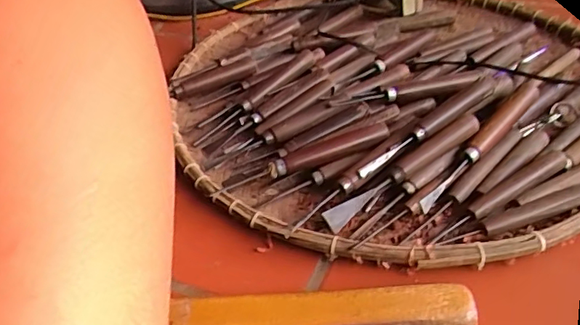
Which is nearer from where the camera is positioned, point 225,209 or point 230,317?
point 230,317

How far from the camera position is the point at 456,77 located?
2.059ft

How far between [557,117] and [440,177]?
16.8cm

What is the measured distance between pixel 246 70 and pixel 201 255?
26.2 cm

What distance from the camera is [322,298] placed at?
15.93 inches

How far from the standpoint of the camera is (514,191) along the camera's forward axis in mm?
482

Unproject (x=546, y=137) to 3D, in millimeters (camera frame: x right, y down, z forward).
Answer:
(257, -25, 543)

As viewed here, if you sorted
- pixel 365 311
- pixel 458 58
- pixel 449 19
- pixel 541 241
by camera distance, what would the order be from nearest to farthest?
pixel 365 311 → pixel 541 241 → pixel 458 58 → pixel 449 19

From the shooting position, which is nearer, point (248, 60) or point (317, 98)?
point (317, 98)

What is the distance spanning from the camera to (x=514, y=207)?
1.548ft

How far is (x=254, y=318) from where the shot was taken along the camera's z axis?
15.50 inches

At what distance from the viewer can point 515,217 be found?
463 millimetres

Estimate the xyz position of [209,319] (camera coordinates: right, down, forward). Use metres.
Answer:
(-0.059, 0.116, 0.398)

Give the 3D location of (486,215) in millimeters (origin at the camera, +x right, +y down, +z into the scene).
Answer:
(171, 46, 470)

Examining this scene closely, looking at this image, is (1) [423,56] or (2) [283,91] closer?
(2) [283,91]

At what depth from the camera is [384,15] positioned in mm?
767

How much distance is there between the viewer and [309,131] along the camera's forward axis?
55.7 cm

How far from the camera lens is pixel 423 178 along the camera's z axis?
19.66 inches

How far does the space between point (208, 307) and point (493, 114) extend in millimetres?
335

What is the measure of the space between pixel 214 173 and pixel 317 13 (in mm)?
323

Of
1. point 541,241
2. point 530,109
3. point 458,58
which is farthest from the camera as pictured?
point 458,58

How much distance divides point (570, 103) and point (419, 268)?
283 mm
